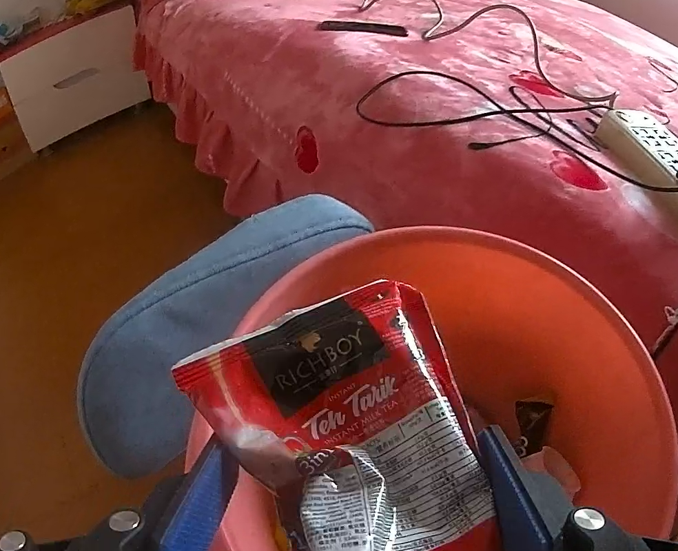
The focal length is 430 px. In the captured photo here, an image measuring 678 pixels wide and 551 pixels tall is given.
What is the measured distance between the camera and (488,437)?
0.10 meters

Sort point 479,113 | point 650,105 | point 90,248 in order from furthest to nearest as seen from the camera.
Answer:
1. point 90,248
2. point 650,105
3. point 479,113

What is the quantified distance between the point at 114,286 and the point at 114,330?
75.3cm

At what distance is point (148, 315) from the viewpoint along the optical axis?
0.720 feet

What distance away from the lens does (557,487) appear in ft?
0.25

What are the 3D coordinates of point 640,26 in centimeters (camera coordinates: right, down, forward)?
(181.9, -164.3, 179.0)

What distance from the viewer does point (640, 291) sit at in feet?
0.75

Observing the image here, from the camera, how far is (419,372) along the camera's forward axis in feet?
0.36

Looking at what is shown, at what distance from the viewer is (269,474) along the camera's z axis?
98mm

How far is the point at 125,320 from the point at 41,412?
693 mm

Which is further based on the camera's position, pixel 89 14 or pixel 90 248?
pixel 89 14

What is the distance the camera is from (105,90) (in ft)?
4.09

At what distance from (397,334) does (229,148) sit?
2.174ft

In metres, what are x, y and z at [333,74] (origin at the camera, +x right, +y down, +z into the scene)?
(-0.009, -0.241, 0.465)

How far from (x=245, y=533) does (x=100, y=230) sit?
1071mm

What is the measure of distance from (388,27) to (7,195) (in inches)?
53.78

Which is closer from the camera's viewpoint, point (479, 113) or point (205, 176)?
point (479, 113)

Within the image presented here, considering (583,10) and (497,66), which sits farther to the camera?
(583,10)

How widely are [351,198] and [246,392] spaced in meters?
0.33

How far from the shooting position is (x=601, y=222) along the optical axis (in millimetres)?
259

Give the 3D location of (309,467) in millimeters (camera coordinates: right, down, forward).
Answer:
(-8, 47, 97)

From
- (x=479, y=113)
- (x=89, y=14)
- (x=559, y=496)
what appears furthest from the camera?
(x=89, y=14)

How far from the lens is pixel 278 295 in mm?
182
